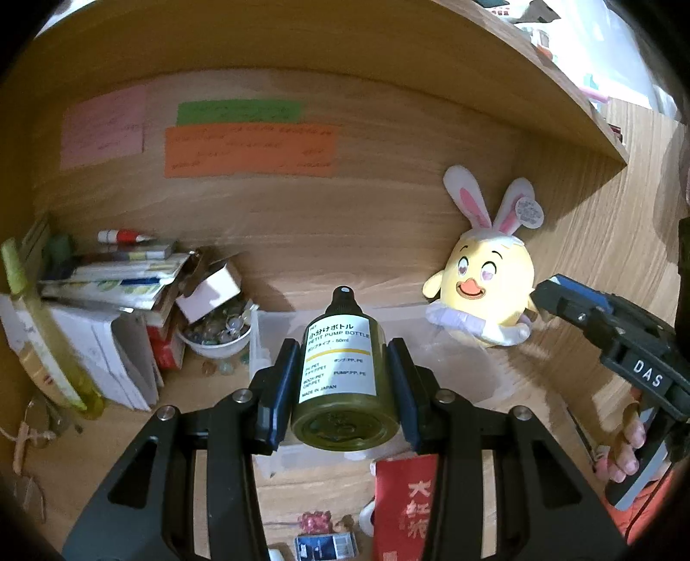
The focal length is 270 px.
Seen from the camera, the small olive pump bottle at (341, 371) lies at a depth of 4 inches.
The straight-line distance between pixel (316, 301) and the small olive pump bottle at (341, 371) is 13 inches.
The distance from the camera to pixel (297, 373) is 4 inches.
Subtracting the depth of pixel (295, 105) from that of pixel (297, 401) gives -7 inches.
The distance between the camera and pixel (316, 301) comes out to 16 inches.
